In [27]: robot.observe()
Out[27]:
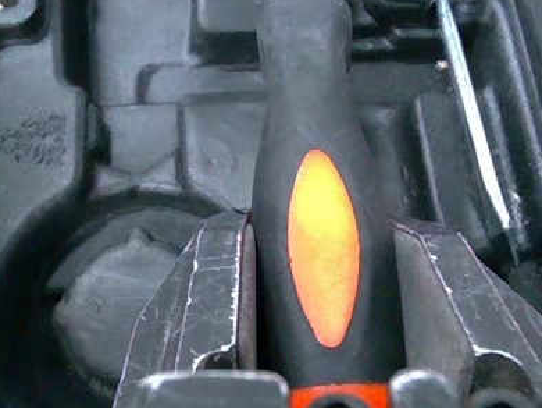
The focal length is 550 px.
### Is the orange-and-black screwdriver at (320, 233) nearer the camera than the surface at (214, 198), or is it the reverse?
The orange-and-black screwdriver at (320, 233)

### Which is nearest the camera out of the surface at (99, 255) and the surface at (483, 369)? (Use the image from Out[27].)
The surface at (483, 369)

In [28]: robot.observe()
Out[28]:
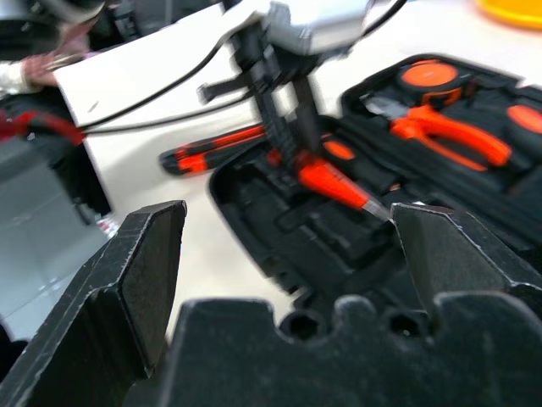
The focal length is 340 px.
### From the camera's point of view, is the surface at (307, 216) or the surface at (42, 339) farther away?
The surface at (307, 216)

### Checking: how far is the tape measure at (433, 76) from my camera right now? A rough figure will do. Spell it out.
Thirty centimetres

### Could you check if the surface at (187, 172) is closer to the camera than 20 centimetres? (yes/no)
No

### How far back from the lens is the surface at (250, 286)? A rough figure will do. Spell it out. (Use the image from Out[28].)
Twenty-three centimetres

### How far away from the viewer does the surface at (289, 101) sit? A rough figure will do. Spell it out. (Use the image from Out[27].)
Ten centimetres

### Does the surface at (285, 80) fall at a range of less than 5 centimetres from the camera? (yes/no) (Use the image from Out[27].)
No

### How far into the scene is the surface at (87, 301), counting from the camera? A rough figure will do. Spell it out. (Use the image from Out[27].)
Eleven centimetres

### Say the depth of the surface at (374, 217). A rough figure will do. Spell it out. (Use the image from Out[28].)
Twenty-three centimetres

